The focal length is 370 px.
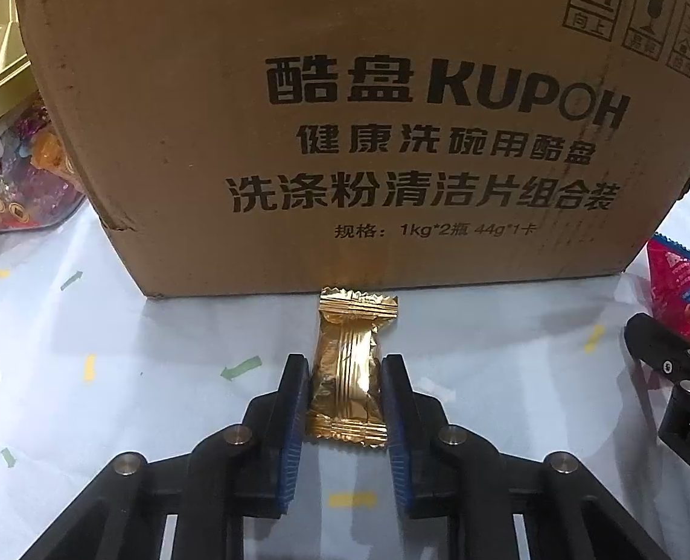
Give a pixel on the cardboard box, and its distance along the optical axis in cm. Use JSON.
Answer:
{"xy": [379, 73], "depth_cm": 7.7}

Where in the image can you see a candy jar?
(17, 182)

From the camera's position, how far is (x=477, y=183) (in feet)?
0.344

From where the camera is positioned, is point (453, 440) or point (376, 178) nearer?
point (453, 440)

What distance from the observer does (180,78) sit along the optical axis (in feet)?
0.237

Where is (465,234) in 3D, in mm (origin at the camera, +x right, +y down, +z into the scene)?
(42, -16, 123)

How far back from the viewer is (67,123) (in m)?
0.075

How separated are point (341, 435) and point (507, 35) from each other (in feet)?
0.399

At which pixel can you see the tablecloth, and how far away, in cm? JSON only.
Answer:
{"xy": [47, 375], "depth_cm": 12.1}

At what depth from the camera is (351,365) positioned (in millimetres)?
123

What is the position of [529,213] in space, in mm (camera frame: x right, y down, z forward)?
(64, -23, 116)

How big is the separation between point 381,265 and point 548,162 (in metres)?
0.069

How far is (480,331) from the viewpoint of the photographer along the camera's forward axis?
139 mm

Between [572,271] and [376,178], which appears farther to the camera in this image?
[572,271]

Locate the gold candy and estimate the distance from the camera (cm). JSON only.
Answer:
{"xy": [349, 375], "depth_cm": 12.1}

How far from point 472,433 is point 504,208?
0.239 feet

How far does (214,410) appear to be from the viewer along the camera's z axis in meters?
0.119

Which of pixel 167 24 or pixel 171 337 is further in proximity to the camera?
pixel 171 337

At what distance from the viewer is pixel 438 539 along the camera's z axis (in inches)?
3.63

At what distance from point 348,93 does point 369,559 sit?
0.130 meters

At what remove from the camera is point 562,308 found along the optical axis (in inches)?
5.67
